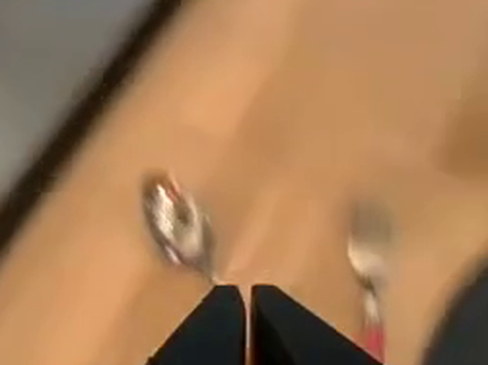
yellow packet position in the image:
can't see any yellow packet
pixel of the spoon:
(174, 220)
